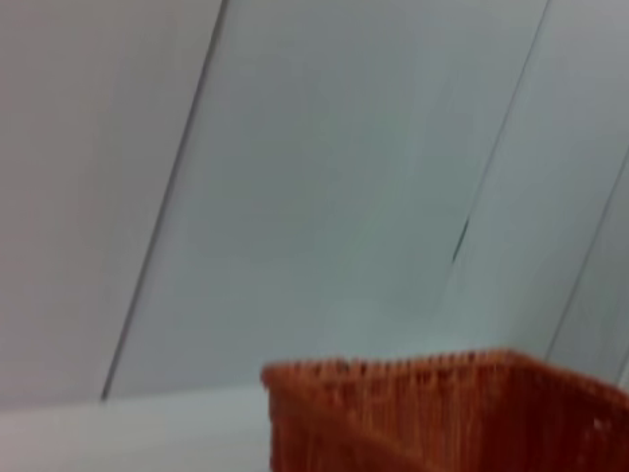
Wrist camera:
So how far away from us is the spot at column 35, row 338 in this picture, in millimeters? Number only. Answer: 521
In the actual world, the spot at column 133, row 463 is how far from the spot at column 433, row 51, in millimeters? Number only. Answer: 396
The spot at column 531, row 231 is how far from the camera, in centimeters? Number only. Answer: 89.3
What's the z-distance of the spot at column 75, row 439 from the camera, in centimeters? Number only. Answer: 52.8
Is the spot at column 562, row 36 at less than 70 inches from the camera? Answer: Yes
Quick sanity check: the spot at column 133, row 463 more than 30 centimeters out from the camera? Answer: Yes
